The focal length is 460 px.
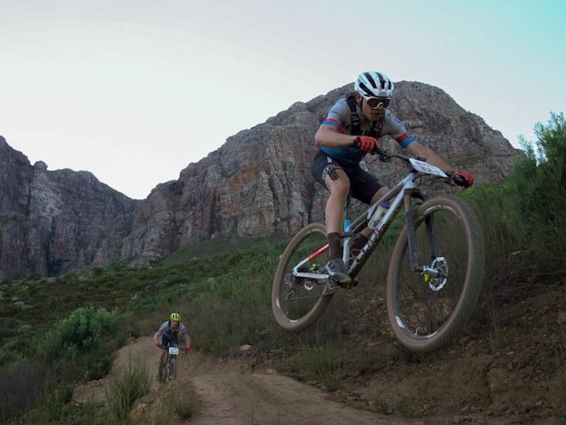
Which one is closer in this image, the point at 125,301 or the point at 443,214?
the point at 443,214

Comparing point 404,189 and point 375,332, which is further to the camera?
point 375,332

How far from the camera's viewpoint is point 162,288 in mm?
28556

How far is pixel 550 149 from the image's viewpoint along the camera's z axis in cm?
666

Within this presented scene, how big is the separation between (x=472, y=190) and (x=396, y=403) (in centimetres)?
740

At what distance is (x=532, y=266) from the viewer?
6697 mm

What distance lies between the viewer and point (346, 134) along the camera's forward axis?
4.78 metres

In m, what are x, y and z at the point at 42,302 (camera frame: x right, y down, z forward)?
(-14.87, 5.58, 28.10)

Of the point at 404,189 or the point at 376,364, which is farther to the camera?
the point at 376,364

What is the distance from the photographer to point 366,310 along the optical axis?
9056mm

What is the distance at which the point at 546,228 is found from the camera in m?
6.39

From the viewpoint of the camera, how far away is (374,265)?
10.7 meters

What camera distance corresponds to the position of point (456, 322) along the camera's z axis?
366cm

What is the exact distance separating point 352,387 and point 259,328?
4.63m

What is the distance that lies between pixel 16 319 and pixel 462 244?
1044 inches

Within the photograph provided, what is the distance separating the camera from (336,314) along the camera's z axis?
898cm

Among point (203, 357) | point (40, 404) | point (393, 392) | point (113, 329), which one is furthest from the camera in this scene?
point (113, 329)

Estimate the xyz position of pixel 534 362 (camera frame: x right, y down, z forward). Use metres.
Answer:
(2.71, 1.61, 4.99)

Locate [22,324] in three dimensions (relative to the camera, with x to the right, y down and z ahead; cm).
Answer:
(-1380, 592, 2409)

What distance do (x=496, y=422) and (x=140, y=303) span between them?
807 inches

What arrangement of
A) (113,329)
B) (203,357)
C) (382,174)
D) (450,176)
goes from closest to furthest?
(450,176) → (203,357) → (113,329) → (382,174)

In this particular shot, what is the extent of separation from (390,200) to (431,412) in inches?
97.5

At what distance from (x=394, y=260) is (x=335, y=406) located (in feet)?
6.95
